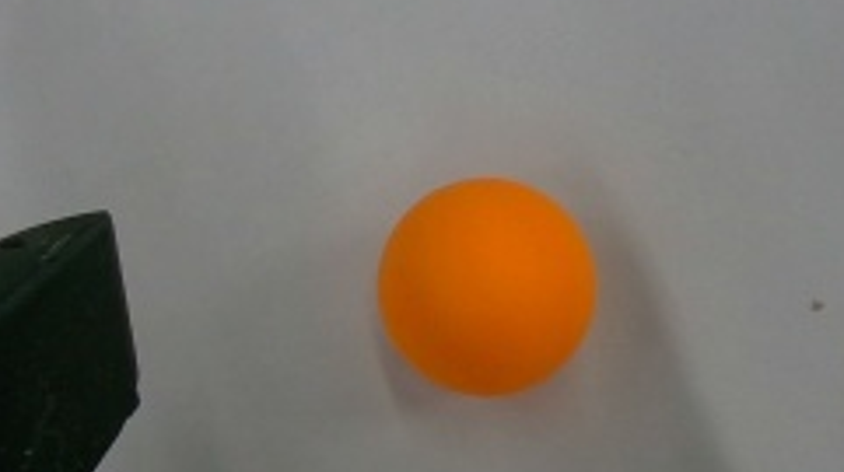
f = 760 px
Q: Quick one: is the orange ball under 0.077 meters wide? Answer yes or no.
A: yes
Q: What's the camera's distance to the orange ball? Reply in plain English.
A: The range from the camera to the orange ball is 0.130 meters.
